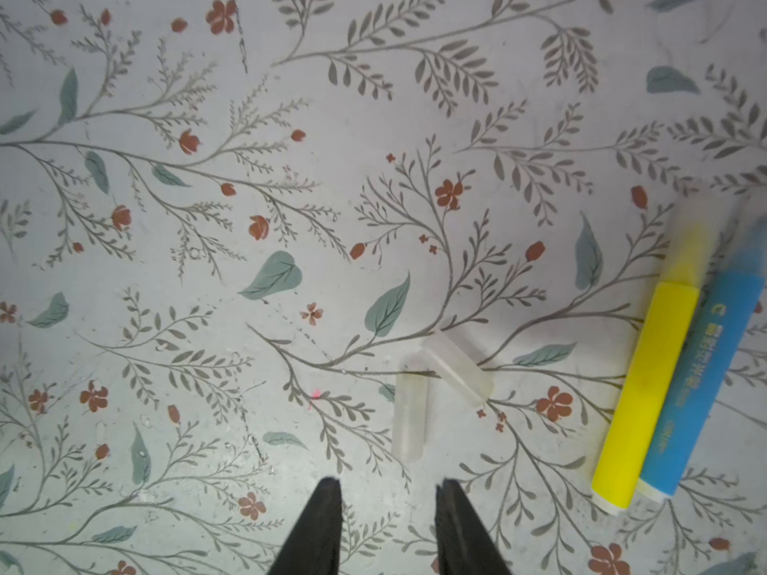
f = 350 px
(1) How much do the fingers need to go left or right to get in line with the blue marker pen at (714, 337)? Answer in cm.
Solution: 13.7 cm to the right
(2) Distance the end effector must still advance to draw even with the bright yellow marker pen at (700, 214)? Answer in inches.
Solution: Approximately 3.7 in
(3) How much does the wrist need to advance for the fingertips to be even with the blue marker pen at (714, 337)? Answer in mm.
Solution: Approximately 64 mm
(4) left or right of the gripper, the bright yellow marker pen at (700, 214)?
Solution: Right
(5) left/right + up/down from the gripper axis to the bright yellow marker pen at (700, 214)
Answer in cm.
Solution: 13.7 cm to the right and 5.2 cm up
